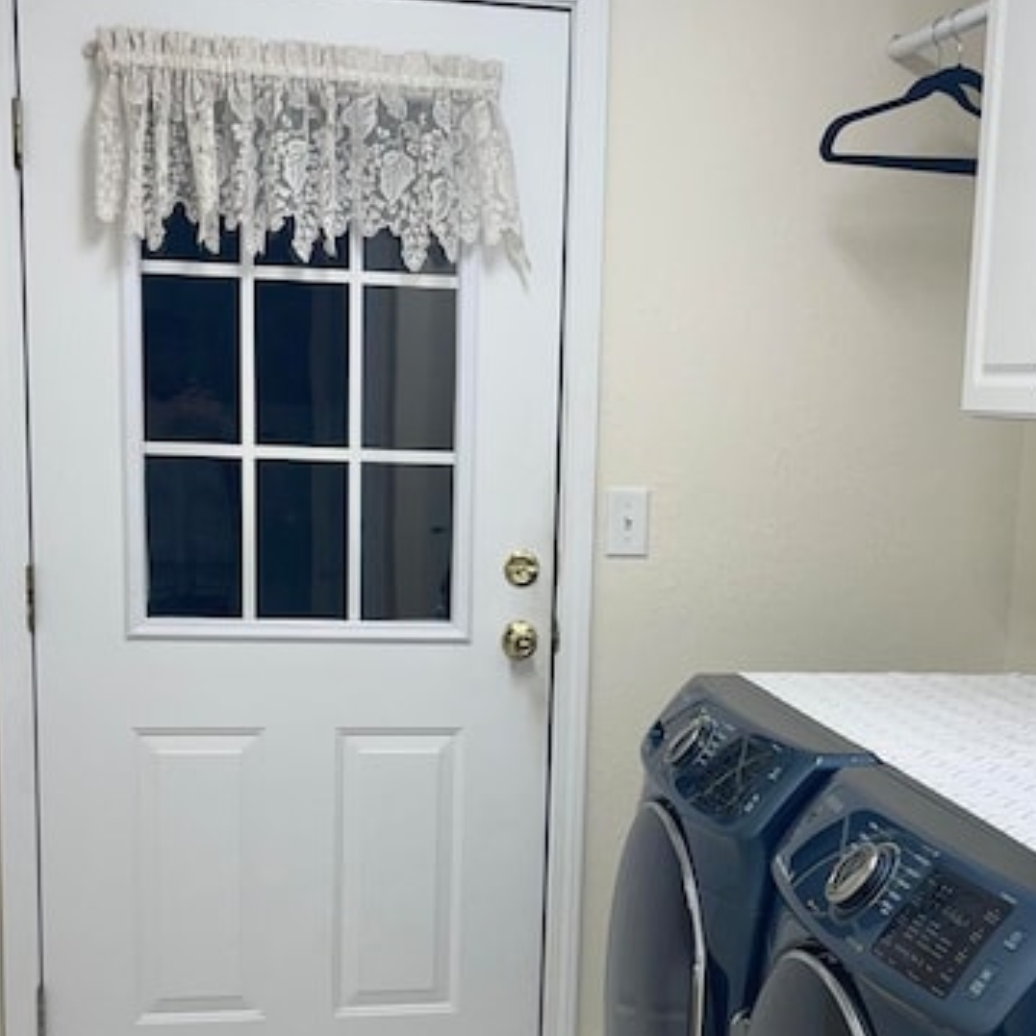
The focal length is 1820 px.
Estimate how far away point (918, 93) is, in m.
2.933
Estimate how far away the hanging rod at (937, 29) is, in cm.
285.6
